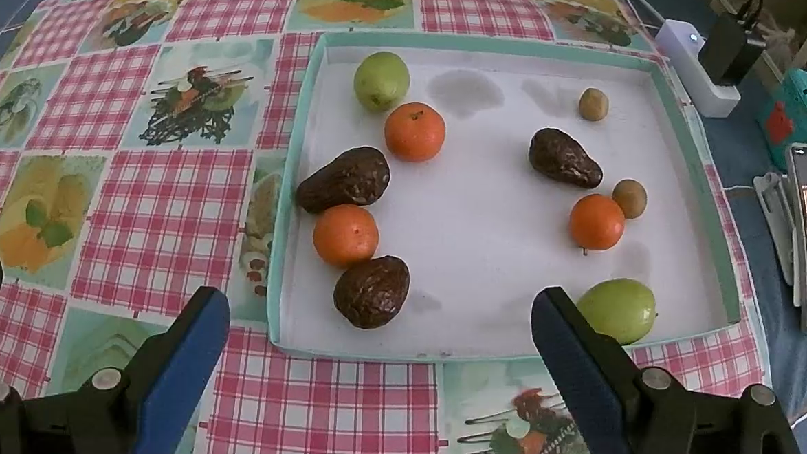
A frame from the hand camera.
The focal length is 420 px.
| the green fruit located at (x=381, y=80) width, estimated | 1.5 inches. |
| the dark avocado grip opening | 1.1 inches. |
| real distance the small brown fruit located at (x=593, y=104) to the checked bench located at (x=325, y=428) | 11.0 inches. |
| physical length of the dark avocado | 2.2 inches. |
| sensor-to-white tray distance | 9.8 inches. |
